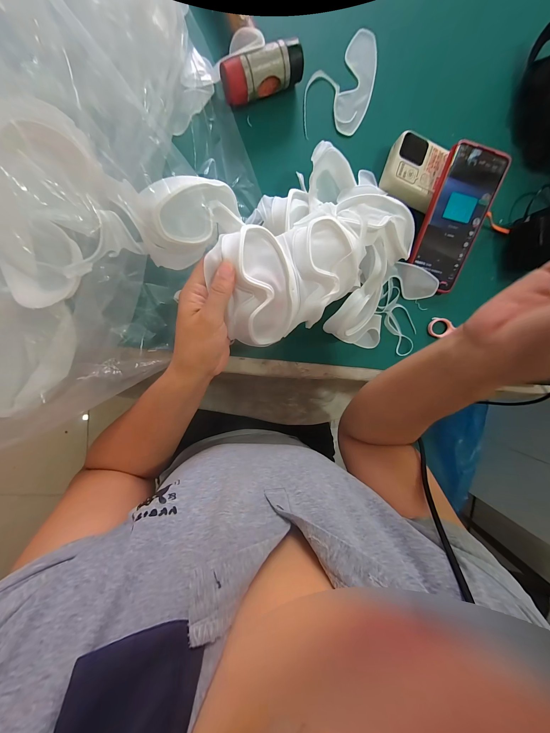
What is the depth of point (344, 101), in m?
0.315
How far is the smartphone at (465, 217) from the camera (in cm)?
32.2
